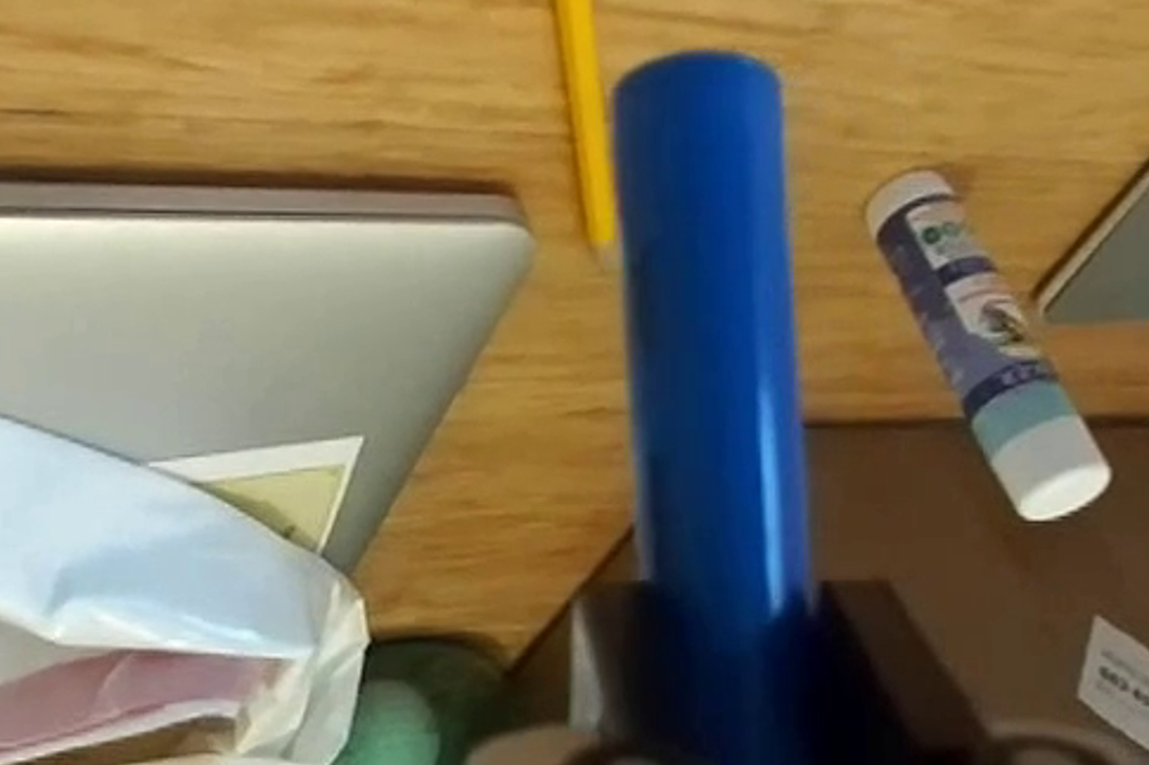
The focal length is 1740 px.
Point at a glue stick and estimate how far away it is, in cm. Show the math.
Location: (984, 344)
Edge pixels: (890, 183), (1074, 512)
Size in pixels = √((1074 - 890)² + (512 - 183)²) = 377 px
True size ≈ 9.5 cm
Distance from the camera = focal length × true size / size in pixels = 1740 × 9.5 / 377 = 43.8 cm
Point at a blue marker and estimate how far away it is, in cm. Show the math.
Location: (707, 318)
Edge pixels: (638, 514), (806, 503)
Size in pixels = √((806 - 638)² + (514 - 503)²) = 168 px
True size ≈ 1.5 cm
Distance from the camera = focal length × true size / size in pixels = 1740 × 1.5 / 168 = 15.5 cm
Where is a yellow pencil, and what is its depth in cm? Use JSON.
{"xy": [574, 1], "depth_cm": 34.7}
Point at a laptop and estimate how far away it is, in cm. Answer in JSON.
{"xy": [131, 287], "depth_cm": 36.8}
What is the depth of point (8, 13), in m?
0.313
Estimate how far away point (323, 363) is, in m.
0.411
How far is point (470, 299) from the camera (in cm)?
41.0
